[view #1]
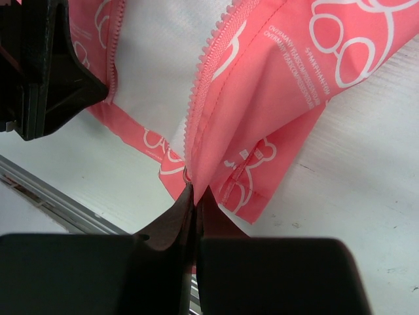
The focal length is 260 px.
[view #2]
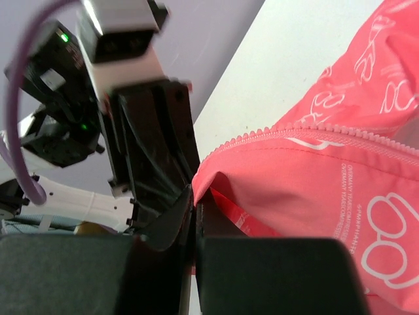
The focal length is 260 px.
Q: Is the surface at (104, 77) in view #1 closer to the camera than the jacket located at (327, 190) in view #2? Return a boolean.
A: False
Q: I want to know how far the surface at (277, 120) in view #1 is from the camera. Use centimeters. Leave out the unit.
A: 14.5
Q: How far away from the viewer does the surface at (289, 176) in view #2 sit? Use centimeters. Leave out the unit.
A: 11.1
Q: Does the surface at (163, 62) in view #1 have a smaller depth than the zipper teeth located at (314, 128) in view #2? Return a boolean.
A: False
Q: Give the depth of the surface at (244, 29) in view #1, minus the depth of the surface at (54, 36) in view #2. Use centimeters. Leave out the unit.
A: -8.1
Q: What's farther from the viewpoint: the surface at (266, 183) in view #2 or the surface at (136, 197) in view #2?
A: surface at (136, 197) in view #2
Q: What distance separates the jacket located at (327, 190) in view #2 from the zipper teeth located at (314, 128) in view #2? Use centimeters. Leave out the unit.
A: 2.8
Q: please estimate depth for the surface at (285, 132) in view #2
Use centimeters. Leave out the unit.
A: 11.6
